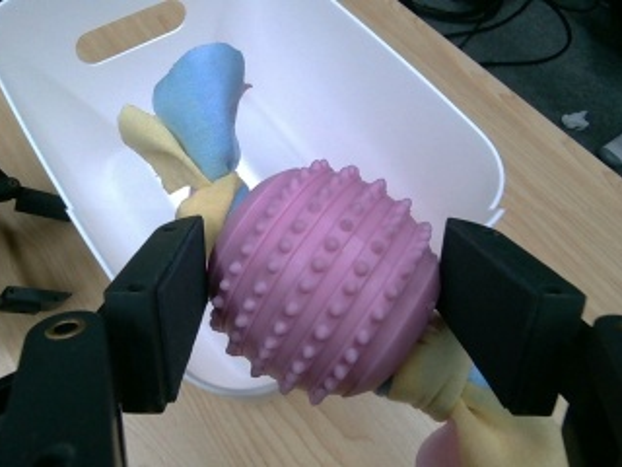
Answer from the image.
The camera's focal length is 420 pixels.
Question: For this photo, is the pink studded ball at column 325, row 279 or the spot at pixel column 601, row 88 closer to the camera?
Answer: That would be the pink studded ball at column 325, row 279.

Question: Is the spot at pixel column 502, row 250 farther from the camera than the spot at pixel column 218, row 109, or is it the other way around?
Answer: Looks like the spot at pixel column 218, row 109.

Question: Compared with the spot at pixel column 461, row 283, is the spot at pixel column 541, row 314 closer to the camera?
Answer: yes

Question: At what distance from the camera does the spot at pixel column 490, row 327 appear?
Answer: 81 millimetres or so.

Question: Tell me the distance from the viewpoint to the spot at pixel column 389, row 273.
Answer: Close to 89 millimetres.

